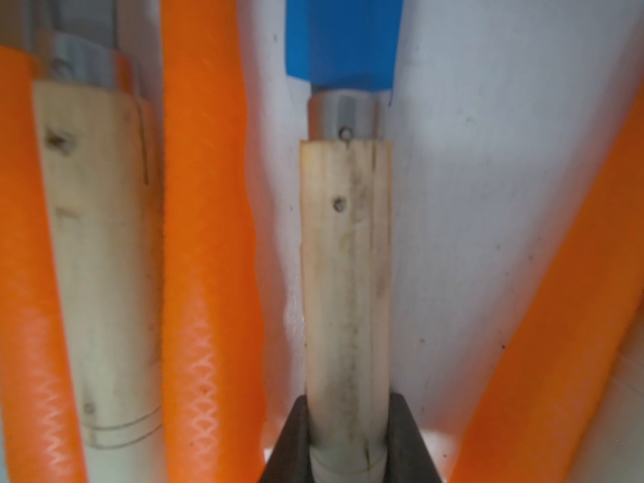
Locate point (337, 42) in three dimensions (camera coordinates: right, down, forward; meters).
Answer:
(0.003, -0.039, 0.060)

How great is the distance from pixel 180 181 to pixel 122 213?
0.047ft

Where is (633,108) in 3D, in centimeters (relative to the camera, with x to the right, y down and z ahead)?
(7.2, -2.9, 6.6)

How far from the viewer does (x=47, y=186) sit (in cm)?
5.8

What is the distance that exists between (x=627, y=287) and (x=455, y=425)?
0.197 ft

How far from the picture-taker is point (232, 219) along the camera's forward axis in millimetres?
65

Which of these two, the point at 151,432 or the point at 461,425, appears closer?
the point at 151,432

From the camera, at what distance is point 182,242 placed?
0.063 metres

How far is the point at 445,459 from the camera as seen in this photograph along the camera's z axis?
9.6 cm

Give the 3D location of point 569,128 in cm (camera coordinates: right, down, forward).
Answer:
(5.9, -2.5, 6.7)

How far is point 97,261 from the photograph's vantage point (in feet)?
0.200

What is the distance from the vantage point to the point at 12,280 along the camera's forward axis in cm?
6.3

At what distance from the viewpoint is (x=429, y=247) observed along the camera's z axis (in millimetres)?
77

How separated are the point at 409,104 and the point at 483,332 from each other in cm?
6.4

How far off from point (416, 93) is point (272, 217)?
4.6 cm

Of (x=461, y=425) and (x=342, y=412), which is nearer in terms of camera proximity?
(x=342, y=412)

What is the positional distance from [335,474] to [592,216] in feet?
0.286

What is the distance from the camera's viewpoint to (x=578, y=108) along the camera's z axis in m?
0.066

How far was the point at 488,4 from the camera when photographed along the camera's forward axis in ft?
0.205

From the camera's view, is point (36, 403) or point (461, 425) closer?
point (36, 403)
